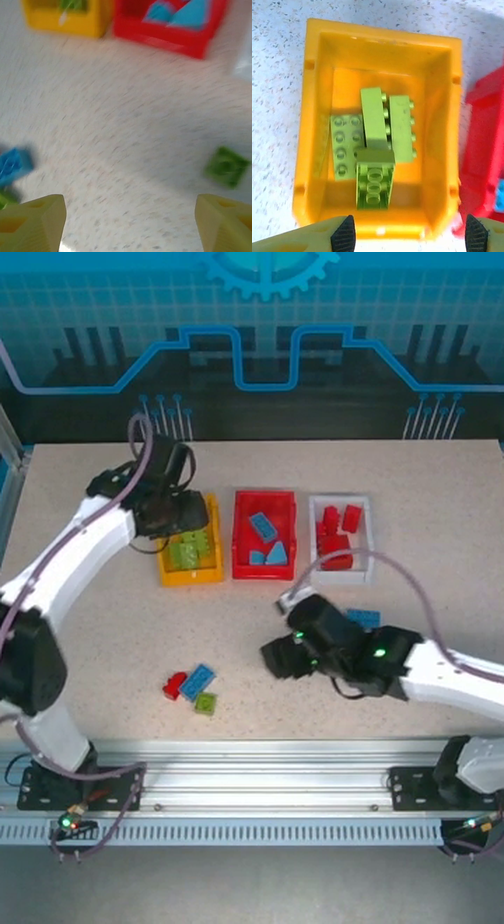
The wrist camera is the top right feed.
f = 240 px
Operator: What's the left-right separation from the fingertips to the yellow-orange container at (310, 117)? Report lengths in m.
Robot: 0.072 m to the left
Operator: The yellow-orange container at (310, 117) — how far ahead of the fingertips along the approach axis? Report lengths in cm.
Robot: 8.9 cm
